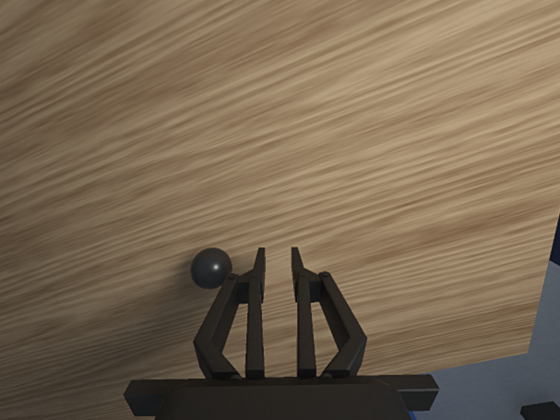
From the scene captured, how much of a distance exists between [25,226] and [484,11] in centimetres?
42.1

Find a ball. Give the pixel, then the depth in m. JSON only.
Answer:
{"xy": [210, 268], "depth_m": 0.188}

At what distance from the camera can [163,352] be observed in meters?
0.29

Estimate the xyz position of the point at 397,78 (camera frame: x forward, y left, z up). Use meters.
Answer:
(0.160, -0.086, 0.097)

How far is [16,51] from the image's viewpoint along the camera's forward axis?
0.486 feet

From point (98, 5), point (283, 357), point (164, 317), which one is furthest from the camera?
point (283, 357)

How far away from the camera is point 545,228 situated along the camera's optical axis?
0.22m

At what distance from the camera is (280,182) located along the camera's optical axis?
19.2 centimetres

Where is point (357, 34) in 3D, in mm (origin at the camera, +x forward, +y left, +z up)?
(149, -53, 120)

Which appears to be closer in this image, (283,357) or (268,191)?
(268,191)

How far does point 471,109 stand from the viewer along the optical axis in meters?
0.17

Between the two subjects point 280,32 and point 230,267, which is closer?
point 280,32

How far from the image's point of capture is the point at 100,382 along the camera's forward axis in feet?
1.06

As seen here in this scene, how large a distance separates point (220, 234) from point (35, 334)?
0.30 meters

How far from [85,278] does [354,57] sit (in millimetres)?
340

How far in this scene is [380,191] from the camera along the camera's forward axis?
0.648 feet

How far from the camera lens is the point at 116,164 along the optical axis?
18.3 centimetres

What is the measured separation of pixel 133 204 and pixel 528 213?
0.38 m
